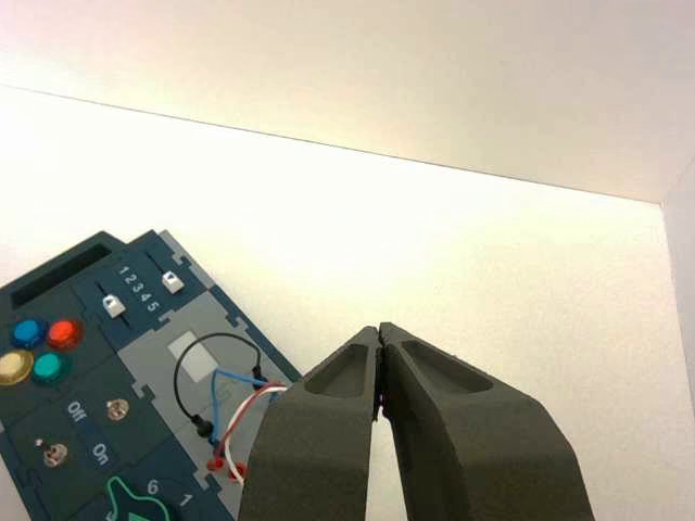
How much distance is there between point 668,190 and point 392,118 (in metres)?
0.38

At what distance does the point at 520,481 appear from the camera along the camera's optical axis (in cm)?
7.0

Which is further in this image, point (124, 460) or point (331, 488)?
point (124, 460)

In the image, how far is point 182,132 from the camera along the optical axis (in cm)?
73.2

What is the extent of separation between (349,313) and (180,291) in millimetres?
187

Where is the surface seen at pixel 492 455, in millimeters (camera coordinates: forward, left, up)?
(71, -22, -30)

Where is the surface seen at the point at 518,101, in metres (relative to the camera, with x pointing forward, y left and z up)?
(0.574, -0.215, 0.200)

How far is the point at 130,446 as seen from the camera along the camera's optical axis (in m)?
0.37

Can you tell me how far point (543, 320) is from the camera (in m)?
0.53

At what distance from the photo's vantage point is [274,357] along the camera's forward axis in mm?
415

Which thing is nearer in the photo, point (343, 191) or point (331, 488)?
point (331, 488)

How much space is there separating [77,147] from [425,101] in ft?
1.75

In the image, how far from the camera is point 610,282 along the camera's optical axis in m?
0.56

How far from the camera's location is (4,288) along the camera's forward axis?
45.9 centimetres

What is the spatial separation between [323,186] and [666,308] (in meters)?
0.46

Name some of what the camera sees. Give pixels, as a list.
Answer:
- black wire (211, 335)

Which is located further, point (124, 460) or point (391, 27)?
point (391, 27)

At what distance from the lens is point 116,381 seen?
40.3 centimetres
